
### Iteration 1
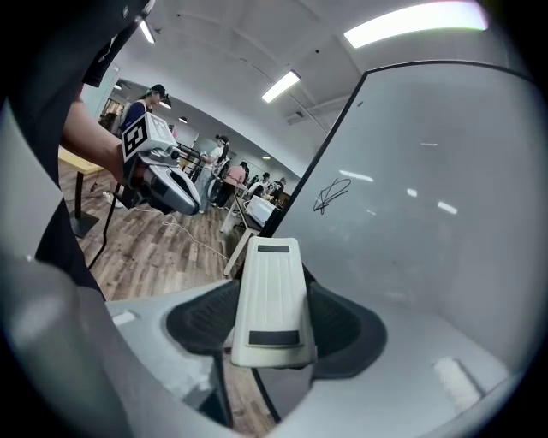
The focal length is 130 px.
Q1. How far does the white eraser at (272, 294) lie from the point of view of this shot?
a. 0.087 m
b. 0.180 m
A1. a

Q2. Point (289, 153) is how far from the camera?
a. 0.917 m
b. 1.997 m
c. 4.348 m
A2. c


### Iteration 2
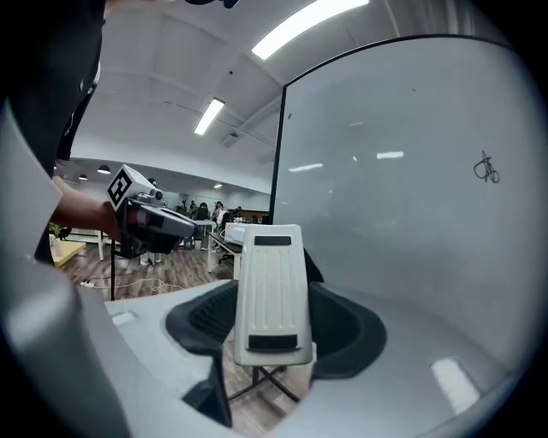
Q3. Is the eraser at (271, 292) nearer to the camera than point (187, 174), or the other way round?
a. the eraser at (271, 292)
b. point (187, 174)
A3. a

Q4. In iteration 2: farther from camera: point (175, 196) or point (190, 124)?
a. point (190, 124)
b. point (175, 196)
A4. b

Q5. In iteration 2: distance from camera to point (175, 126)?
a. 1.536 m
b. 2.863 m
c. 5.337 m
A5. b

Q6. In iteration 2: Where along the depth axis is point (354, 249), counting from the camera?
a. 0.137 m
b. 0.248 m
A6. b

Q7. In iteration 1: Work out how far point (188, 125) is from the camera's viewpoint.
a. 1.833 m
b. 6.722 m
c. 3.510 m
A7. c

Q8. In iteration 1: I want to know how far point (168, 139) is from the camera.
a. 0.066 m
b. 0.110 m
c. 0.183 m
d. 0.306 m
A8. c

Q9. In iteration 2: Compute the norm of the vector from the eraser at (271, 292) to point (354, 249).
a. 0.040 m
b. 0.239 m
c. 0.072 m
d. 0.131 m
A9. b

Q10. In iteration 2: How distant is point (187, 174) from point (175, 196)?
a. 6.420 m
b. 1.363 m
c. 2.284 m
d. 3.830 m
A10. b

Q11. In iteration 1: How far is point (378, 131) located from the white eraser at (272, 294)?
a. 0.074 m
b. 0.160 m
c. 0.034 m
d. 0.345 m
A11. d

